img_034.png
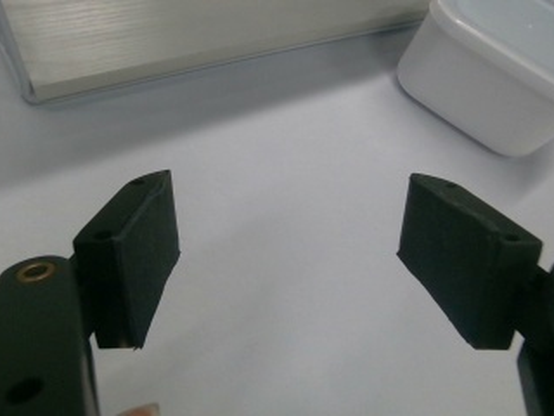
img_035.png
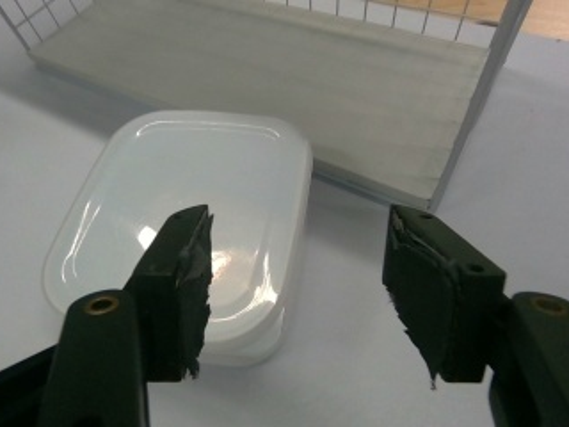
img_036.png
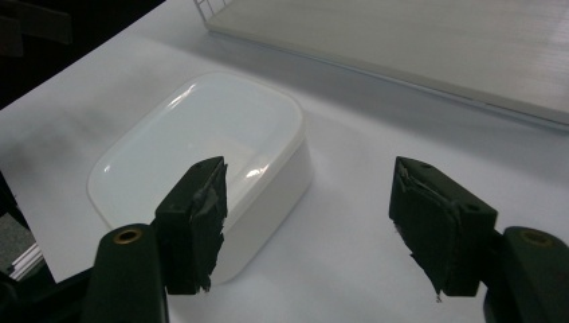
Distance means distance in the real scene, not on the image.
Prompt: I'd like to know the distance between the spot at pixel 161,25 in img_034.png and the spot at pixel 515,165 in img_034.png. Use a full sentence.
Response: The actual distance between the spot at pixel 161,25 in img_034.png and the spot at pixel 515,165 in img_034.png is close to 26.7 centimeters.

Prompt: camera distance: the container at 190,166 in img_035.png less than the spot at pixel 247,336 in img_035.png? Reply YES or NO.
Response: NO

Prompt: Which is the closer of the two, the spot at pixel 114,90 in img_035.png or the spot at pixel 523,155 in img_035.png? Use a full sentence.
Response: Checking the spot at pixel 114,90 in img_035.png against the spot at pixel 523,155 in img_035.png, the one with less depth is the spot at pixel 523,155 in img_035.png.

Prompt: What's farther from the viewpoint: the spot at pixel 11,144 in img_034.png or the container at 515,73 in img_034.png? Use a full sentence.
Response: Comparing the spot at pixel 11,144 in img_034.png with the container at 515,73 in img_034.png, the object at greater depth is the container at 515,73 in img_034.png.

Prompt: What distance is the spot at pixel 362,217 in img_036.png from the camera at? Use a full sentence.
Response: The scene depth at the spot at pixel 362,217 in img_036.png is 19.6 centimeters.

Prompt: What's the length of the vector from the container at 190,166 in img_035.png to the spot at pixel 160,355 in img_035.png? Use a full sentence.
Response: The segment joining the container at 190,166 in img_035.png and the spot at pixel 160,355 in img_035.png has a length of 13.5 centimeters.

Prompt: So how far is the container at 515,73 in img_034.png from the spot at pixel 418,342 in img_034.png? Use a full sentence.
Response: The 3D distance between the container at 515,73 in img_034.png and the spot at pixel 418,342 in img_034.png comes to 17.0 centimeters.

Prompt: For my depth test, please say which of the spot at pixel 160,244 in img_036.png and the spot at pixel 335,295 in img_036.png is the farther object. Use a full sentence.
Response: Between the spot at pixel 160,244 in img_036.png and the spot at pixel 335,295 in img_036.png, the greater distance from the camera belongs to the spot at pixel 335,295 in img_036.png.

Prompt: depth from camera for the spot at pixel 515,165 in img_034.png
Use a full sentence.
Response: The distance from the camera to the spot at pixel 515,165 in img_034.png is 28.3 centimeters.

